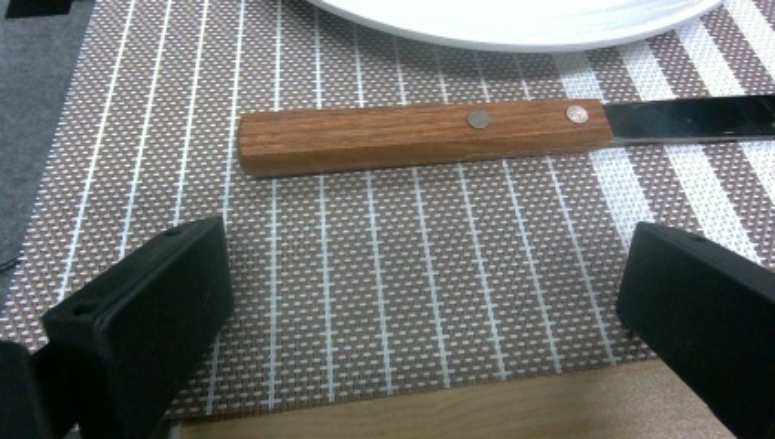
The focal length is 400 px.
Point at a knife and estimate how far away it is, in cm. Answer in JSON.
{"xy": [421, 136], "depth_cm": 10.1}
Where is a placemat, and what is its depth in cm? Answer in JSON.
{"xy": [384, 275], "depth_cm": 9.6}
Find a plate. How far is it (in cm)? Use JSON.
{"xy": [521, 21], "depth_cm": 12.5}
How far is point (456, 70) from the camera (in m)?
0.124
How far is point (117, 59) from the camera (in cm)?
12.5
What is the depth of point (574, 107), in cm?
10.6
